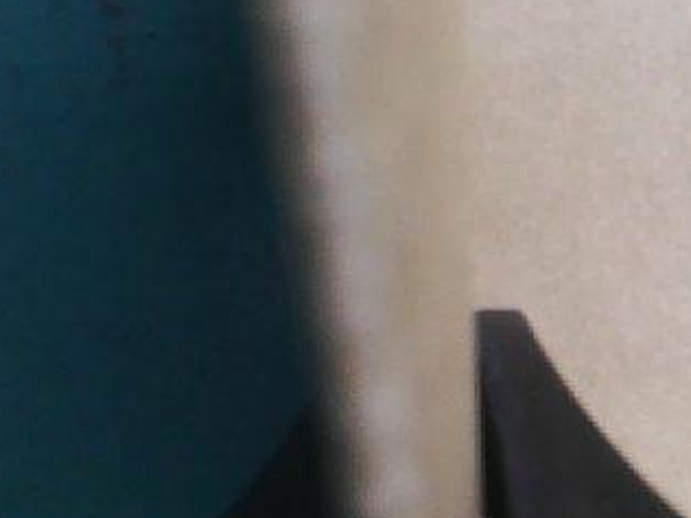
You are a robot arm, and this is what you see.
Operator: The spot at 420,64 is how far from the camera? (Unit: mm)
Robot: 159 millimetres
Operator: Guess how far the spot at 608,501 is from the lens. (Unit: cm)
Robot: 8.1 centimetres
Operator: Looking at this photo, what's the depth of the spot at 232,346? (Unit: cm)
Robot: 18.2 centimetres
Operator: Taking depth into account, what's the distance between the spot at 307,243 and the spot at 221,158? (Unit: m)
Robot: 0.019 metres
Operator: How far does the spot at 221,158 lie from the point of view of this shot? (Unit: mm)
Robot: 167 millimetres
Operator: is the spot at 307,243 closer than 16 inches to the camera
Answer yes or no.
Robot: Yes
